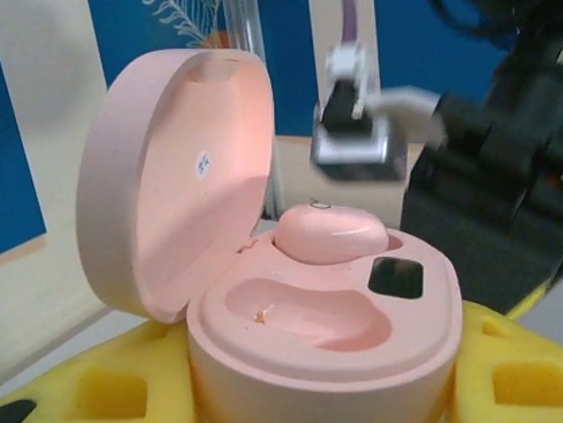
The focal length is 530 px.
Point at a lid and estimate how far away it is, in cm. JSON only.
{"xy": [177, 177], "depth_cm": 8.3}
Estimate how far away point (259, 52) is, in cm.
89.1
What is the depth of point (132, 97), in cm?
6.6
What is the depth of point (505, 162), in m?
0.18
